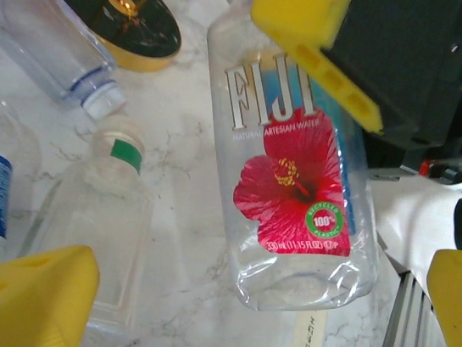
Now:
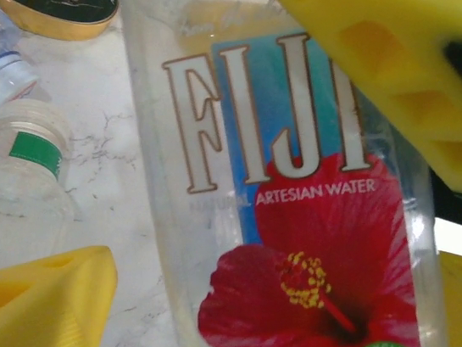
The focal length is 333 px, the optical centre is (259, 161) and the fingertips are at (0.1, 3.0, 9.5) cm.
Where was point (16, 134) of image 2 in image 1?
[114, 140]
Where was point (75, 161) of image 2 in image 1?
[145, 167]
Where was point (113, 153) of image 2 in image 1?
[173, 163]
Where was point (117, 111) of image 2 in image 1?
[176, 130]
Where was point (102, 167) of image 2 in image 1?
[165, 174]
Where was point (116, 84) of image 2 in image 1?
[176, 107]
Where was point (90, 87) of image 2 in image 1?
[157, 110]
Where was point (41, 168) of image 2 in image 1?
[130, 166]
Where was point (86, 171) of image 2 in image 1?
[153, 176]
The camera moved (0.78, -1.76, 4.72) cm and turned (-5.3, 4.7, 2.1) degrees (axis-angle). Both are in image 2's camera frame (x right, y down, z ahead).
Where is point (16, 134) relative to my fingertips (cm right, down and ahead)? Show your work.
Same point in image 1: (114, 140)
Lens distortion: small
Corrected for the turn = (114, 140) rotated by (5.3, -4.7, -2.1) degrees = (77, 113)
Disparity in x = 77 − 16 = 61 px
Pixels from centre = 77 − 259 = -182 px
Depth = (focal length × move right − pixels from centre × move ahead) ÷ disparity = (333 × 0.78 − (-182) × 4.72) ÷ 61 = (259.74 − (-859.04)) ÷ 61 = 1118.78 ÷ 61 = 18.3 cm
Right of the camera ≈ -13.5 cm
Down from the camera ≈ -1.5 cm
From the fingertips = (right, down, depth) − fingertips = (-13.5, -1.5, 18.3) − (0.1, 3.0, 9.5) = (-13.6, -4.5, 8.8) cm
Would the fingertips close on that exact spot? no
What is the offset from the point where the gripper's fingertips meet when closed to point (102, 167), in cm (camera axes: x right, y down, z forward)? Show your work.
Same point in image 1: (165, 174)
Lens distortion: small
Corrected for the turn = (165, 174) rotated by (5.3, -4.7, -2.1) degrees = (135, 147)
Disparity in x = 135 − 102 = 33 px
Pixels from centre = 135 − 259 = -124 px
Depth = (focal length × move right − pixels from centre × move ahead) ÷ disparity = (333 × 0.78 − (-124) × 4.72) ÷ 33 = (259.74 − (-585.28)) ÷ 33 = 845.02 ÷ 33 = 25.6 cm
Right of the camera = (x − centre x) × depth ÷ focal length = (102 − 259) × 25.6 ÷ 333 = -12.1 cm
Down from the camera = (y − centre y) × depth ÷ focal length = (167 − 161) × 25.6 ÷ 333 = 0.5 cm
From the fingertips = (right, down, depth) − fingertips = (-12.1, 0.5, 25.6) − (0.1, 3.0, 9.5) = (-12.2, -2.5, 16.1) cm
Would the fingertips close on that exact spot? no
